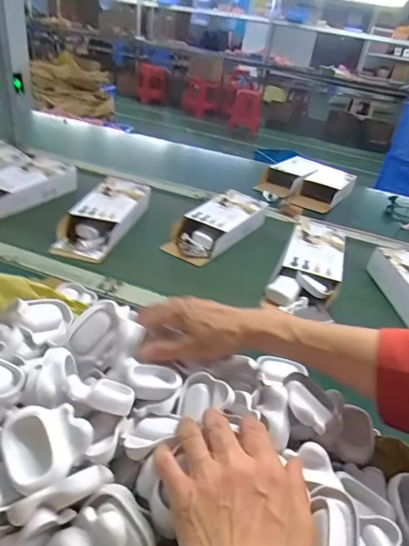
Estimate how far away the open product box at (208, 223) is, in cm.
80.5
